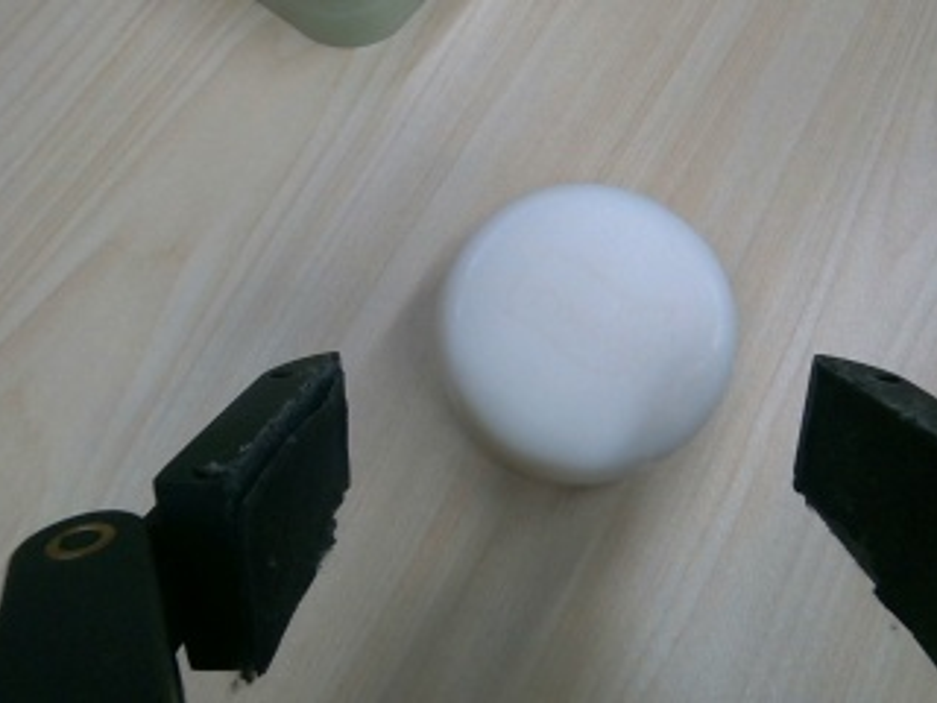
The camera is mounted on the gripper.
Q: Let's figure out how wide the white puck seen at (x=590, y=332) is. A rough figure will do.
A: Roughly 6 cm.
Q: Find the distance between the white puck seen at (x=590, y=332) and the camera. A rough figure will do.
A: Looks like 13 cm.
